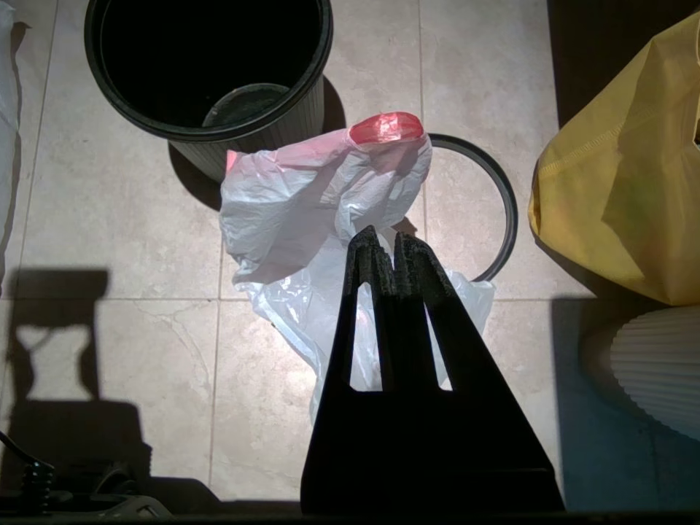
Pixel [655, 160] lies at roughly 49.4 centimetres from the camera.
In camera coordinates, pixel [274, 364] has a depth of 67.0 centimetres.
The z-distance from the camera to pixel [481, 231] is 69.6 centimetres.
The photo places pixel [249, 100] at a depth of 73.8 centimetres.
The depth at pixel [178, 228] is 71.3 centimetres.
